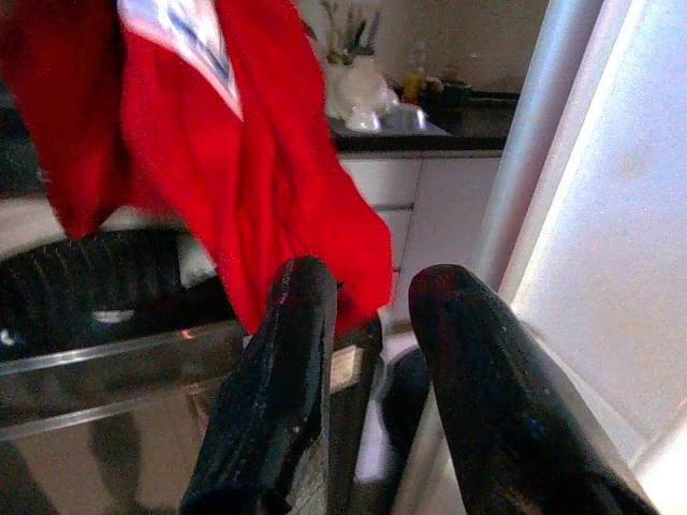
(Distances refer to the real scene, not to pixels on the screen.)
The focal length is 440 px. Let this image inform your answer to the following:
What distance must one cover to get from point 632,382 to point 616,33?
172 millimetres

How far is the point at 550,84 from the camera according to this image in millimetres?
240

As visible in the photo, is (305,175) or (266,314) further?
(305,175)

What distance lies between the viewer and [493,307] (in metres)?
0.077

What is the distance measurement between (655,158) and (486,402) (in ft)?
0.638

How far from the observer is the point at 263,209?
278mm

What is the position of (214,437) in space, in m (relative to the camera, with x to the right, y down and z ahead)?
(-0.018, 0.026, 0.061)

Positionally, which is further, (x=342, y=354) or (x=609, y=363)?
(x=342, y=354)

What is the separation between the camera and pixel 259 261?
10.61 inches

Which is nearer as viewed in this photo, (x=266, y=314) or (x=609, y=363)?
(x=266, y=314)

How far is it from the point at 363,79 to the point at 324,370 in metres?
0.939

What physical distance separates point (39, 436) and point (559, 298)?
38.4 cm

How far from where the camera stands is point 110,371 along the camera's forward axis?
326 millimetres

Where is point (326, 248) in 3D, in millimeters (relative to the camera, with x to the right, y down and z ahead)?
(-11, -3, 302)

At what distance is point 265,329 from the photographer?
0.073 meters

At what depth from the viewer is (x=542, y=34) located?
24.1 centimetres

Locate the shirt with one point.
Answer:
(235, 150)

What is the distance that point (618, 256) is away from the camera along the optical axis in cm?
21.7
